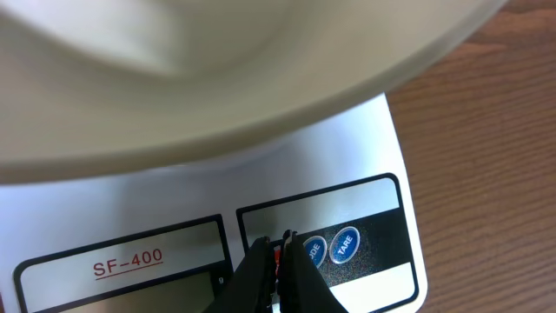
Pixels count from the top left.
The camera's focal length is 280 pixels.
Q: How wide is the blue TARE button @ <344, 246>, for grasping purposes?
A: around 15 mm
